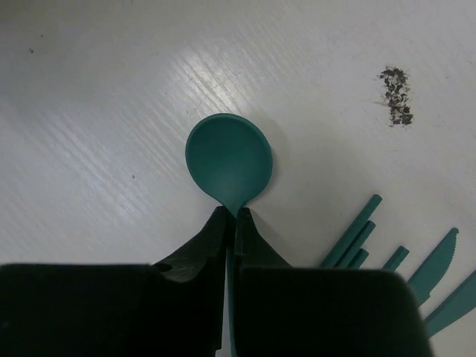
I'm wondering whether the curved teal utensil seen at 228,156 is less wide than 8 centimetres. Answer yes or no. Yes
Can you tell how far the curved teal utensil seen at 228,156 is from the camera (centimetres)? 13.9
